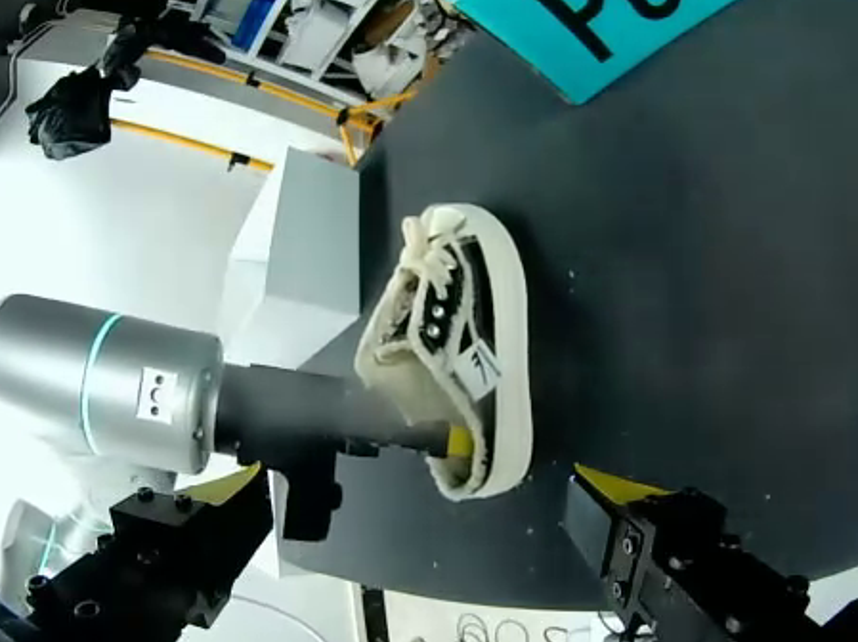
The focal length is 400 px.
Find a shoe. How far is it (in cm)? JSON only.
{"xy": [446, 337], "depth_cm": 28.9}
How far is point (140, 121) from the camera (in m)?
1.595
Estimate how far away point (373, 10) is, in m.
1.951
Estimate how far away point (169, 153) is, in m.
1.642
